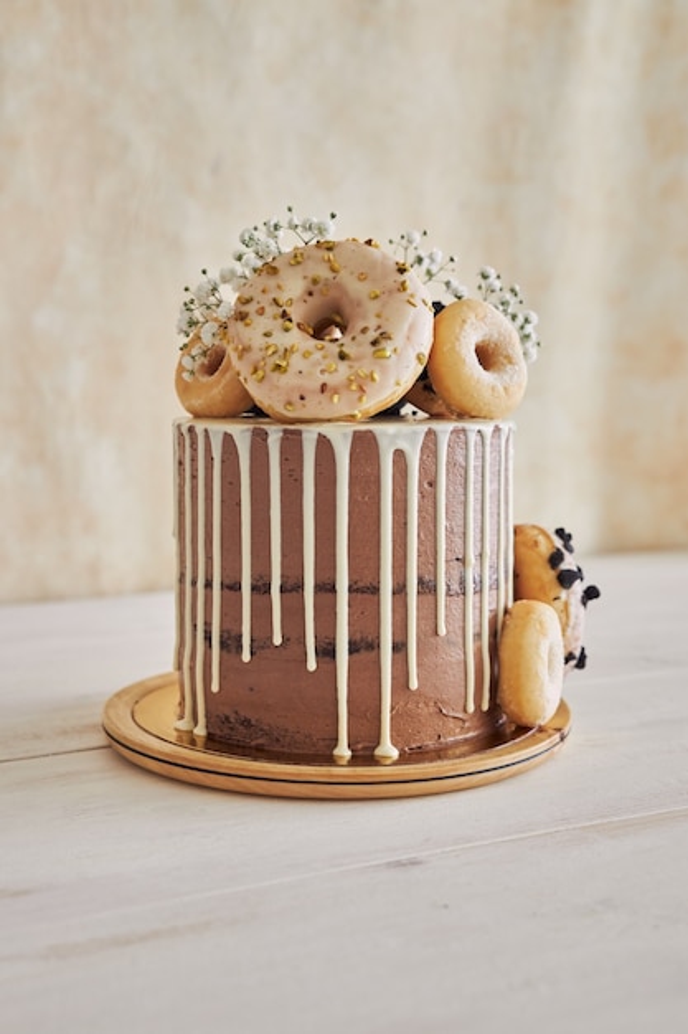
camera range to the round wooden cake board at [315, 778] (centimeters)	81.6
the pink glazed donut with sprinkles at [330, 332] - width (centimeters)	8.8
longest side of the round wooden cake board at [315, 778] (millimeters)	185
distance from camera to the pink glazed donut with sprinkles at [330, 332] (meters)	0.896
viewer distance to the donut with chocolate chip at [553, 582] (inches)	36.0
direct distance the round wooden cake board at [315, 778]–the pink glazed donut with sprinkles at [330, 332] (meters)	0.207
